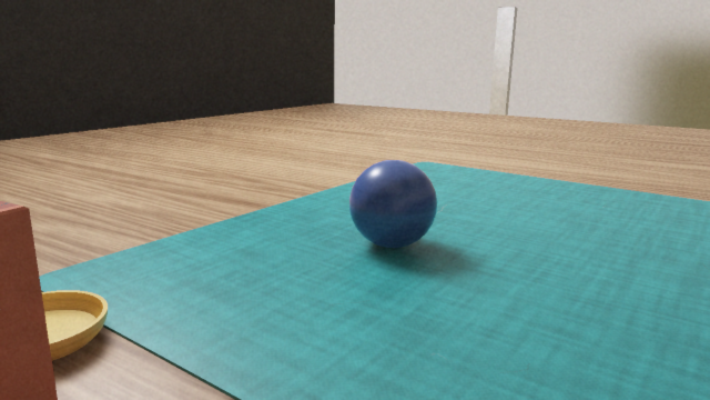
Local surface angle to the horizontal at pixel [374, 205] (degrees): 78 deg
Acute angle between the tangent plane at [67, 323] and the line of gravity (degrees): 90 deg
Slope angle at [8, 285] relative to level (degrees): 90 deg
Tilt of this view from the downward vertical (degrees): 75 deg
